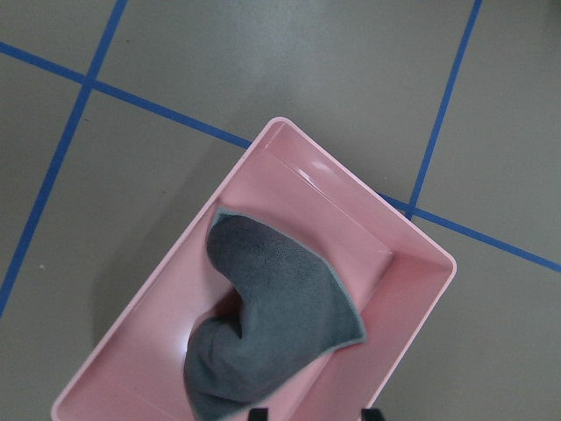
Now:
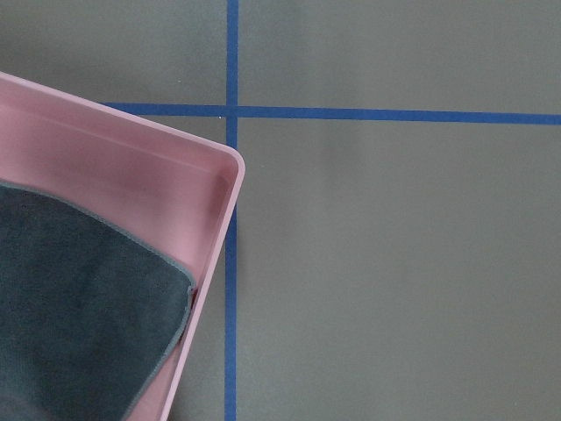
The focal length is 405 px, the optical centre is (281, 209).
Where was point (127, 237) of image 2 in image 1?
[323, 273]
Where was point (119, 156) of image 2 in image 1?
[334, 216]
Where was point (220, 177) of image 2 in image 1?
[393, 252]
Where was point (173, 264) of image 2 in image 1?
[345, 302]
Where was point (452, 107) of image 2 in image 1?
[538, 251]
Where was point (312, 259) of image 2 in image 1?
[428, 325]
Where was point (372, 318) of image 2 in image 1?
[452, 377]
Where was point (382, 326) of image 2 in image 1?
[456, 384]
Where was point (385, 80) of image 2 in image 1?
[506, 220]
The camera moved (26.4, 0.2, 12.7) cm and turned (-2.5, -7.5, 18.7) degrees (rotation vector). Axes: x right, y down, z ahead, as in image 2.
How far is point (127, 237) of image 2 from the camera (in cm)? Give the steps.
Match in image 1: (323, 273)
Lens distortion: small
Corrected for the turn = (323, 273) rotated by (2.5, 7.5, -18.7) degrees = (392, 231)
Disparity in x = 392 - 127 = 265 px
Pixels from centre = 392 - 281 = 111 px
Depth = (focal length * move right - pixels from centre * move ahead) / disparity = (405 * 26.4 - 111 * 12.7) / 265 = (10692 - 1409.7) / 265 = 9282.3 / 265 = 35.0 cm
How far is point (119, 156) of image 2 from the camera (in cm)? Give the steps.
Match in image 1: (334, 216)
Lens distortion: small
Corrected for the turn = (334, 216) rotated by (2.5, 7.5, -18.7) degrees = (385, 172)
Disparity in x = 385 - 119 = 266 px
Pixels from centre = 385 - 281 = 104 px
Depth = (focal length * move right - pixels from centre * move ahead) / disparity = (405 * 26.4 - 104 * 12.7) / 266 = (10692 - 1320.8) / 266 = 9371.2 / 266 = 35.2 cm
